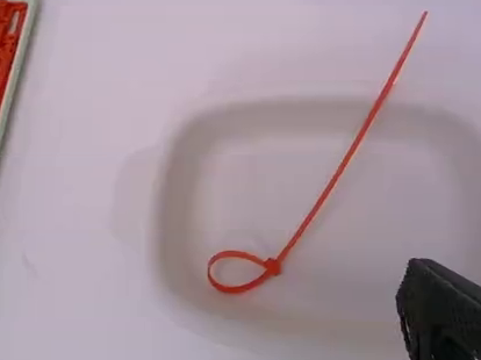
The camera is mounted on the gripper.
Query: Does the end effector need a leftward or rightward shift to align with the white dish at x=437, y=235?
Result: Right.
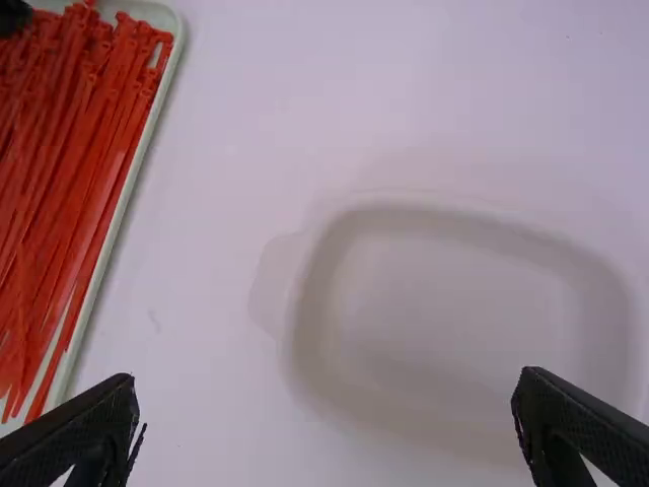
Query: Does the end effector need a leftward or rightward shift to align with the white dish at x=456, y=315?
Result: Right.
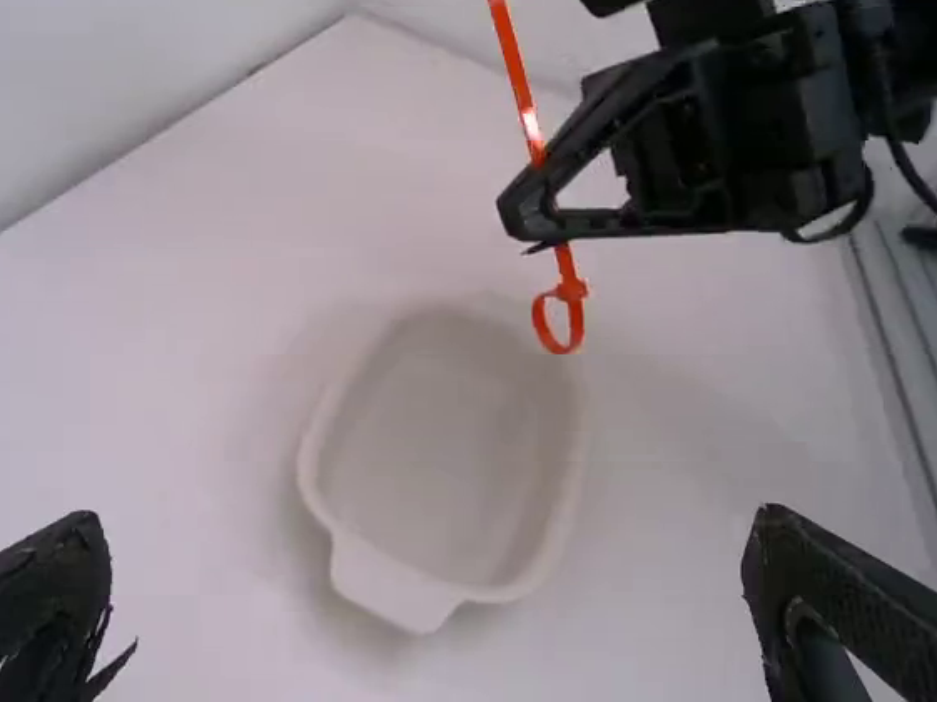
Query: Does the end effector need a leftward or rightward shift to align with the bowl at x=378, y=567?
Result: Left.
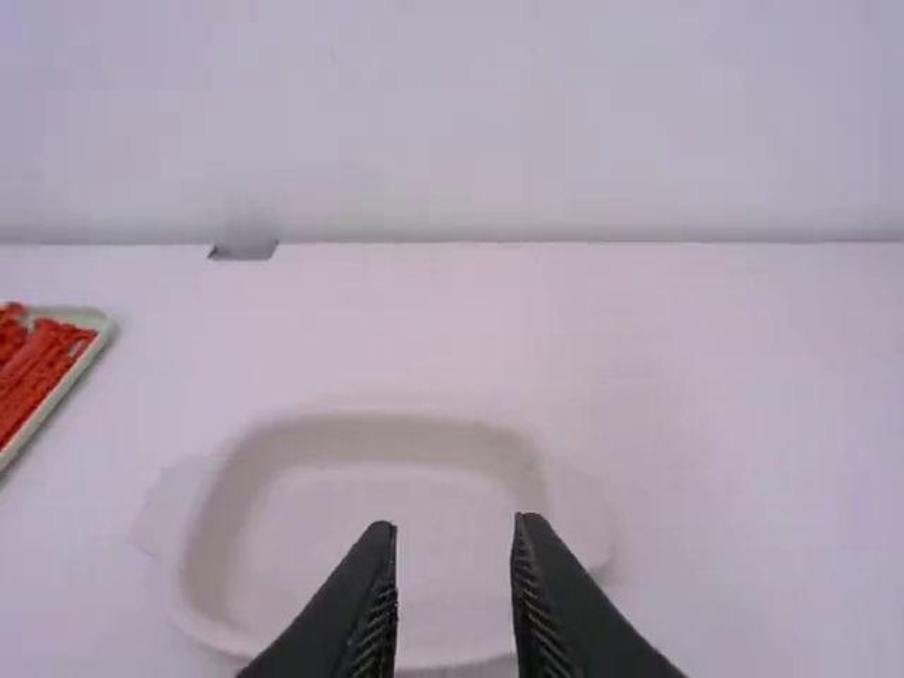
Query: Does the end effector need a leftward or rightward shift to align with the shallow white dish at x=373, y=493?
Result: Left.
